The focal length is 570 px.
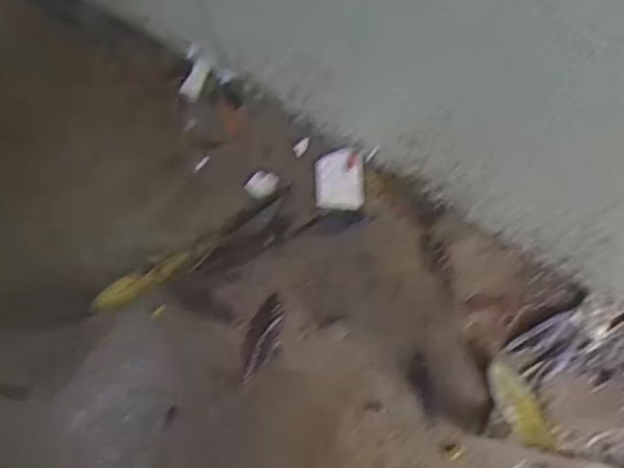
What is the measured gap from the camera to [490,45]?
2.112ft

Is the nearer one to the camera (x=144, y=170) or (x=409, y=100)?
(x=409, y=100)

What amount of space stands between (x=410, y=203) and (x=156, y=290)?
0.347 m

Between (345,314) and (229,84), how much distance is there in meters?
0.327

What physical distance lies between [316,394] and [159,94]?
47.3 cm

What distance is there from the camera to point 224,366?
71.2 cm

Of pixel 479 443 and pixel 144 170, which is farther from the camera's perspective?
pixel 144 170

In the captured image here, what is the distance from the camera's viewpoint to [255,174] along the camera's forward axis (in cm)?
75.3

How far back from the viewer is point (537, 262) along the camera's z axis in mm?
705

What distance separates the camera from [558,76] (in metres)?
0.631

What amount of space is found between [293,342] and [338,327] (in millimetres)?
59

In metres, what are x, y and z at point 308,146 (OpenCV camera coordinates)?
(-0.004, -0.114, 0.747)

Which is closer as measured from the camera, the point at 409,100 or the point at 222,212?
the point at 409,100

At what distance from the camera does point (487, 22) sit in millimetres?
641

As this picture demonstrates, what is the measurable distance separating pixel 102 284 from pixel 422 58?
0.481 metres

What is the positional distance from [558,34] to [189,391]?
0.597 m

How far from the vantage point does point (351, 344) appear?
2.338 ft

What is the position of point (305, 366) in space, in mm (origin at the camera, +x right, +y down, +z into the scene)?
(-8, 162, 703)

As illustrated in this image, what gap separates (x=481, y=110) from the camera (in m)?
0.654

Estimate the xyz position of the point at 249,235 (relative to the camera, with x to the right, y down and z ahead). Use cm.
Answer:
(-8.0, 0.2, 74.0)

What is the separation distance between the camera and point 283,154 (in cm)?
74.4
